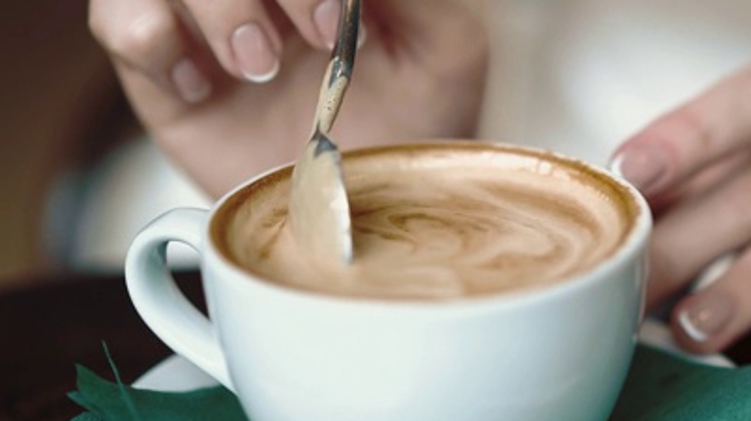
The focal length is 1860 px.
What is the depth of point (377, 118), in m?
0.530
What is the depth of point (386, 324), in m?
0.353
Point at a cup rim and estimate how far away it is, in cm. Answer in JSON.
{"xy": [456, 304], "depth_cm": 35.5}
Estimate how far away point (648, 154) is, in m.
0.473
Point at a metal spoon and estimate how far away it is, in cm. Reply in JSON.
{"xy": [319, 152], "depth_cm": 39.2}
